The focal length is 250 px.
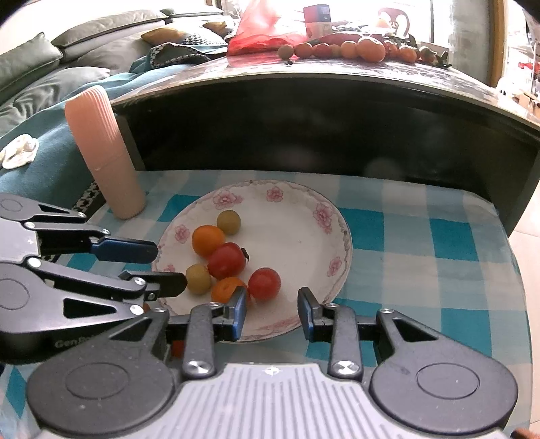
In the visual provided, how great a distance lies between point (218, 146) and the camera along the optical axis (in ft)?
1.07

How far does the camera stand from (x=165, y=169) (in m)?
0.39

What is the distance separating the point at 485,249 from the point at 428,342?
9.23 inches

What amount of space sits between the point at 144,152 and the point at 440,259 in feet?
1.47

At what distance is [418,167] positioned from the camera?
256 millimetres

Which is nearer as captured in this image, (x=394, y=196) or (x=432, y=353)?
(x=432, y=353)

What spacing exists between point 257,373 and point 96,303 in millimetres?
81

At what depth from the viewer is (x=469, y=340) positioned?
14.9cm

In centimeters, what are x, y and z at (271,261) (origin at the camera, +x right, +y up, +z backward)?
(0.1, -2.5, -23.3)

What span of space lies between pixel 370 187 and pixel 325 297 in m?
0.17

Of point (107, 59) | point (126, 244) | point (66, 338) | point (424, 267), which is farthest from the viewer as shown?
point (107, 59)

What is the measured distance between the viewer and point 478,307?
0.16 metres

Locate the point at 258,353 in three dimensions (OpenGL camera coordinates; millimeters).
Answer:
(-10, -93, -182)

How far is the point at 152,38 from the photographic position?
2.809ft

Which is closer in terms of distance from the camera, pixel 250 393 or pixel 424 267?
pixel 250 393

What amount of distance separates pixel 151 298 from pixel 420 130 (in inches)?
11.49

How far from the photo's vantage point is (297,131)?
0.28m

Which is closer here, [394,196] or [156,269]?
[156,269]

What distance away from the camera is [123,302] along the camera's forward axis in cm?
11.1

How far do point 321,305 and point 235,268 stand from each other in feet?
0.39

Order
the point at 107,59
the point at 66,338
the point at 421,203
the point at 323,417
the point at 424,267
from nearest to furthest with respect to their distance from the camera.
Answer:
the point at 323,417
the point at 66,338
the point at 424,267
the point at 421,203
the point at 107,59

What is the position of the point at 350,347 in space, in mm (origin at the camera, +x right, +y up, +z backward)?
(24, -34, -67)

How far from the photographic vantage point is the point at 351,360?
60 mm
